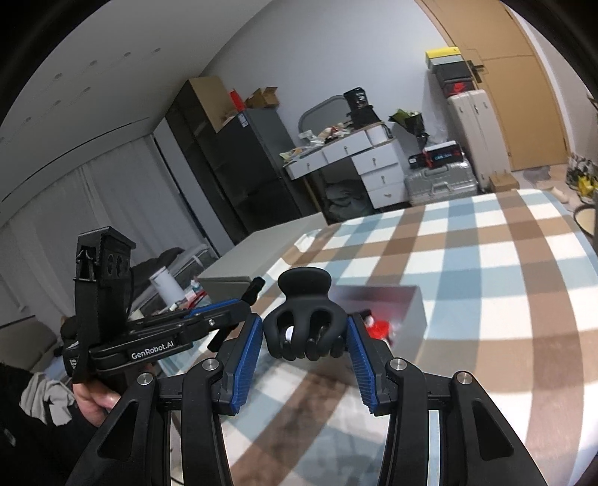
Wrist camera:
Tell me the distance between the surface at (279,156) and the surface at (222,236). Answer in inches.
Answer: 60.1 in
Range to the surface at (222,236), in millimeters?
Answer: 3050 mm
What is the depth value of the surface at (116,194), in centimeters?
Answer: 239.3 cm
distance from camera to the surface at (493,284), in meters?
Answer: 0.219 m
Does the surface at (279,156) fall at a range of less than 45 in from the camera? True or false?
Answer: false
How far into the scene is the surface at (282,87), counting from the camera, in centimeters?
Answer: 188.6 cm
